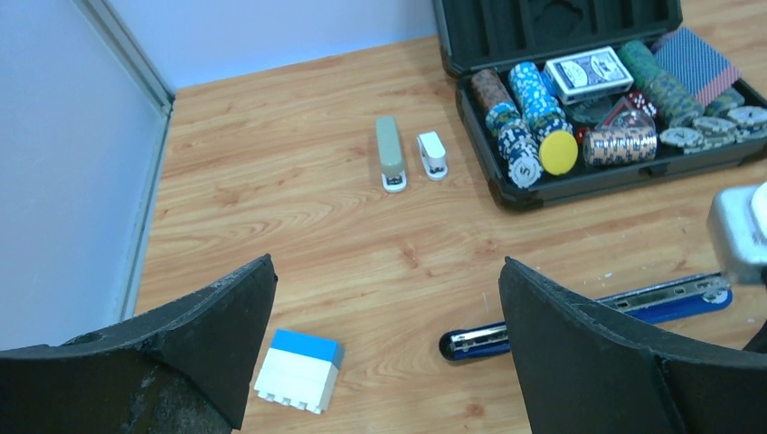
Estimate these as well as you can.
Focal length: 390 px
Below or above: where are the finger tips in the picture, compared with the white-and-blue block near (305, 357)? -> above
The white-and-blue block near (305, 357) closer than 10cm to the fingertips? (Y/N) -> N
